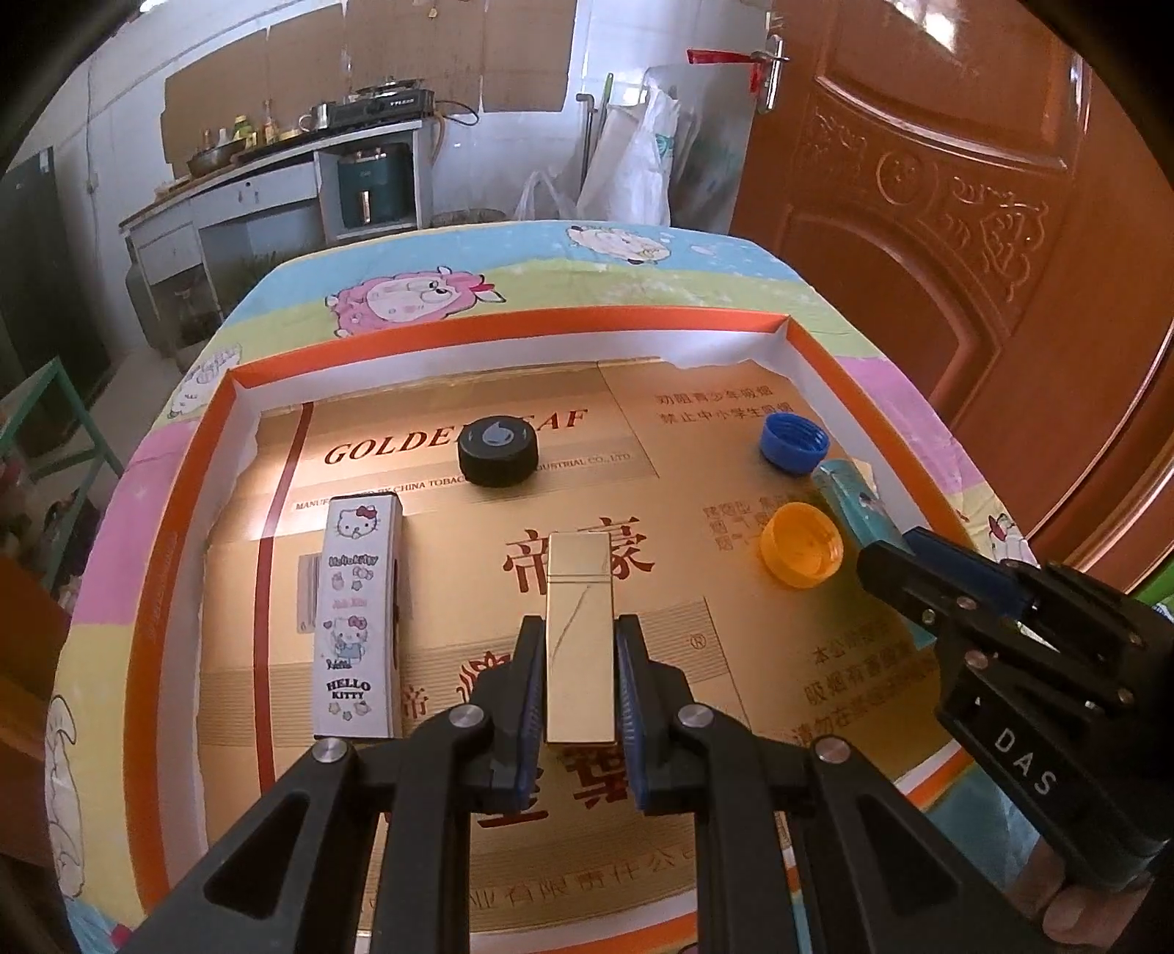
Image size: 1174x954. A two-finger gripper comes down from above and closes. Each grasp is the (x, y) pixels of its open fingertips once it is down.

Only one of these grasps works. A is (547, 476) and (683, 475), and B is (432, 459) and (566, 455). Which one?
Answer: B

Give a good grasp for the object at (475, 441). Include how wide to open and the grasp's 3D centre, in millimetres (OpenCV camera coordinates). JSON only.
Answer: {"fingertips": [[431, 468], [565, 454]], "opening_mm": 51, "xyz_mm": [-32, -20, 166]}

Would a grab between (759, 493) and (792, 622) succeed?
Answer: Yes

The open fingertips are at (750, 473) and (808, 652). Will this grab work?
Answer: Yes

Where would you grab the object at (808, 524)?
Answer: [[746, 503], [845, 602]]

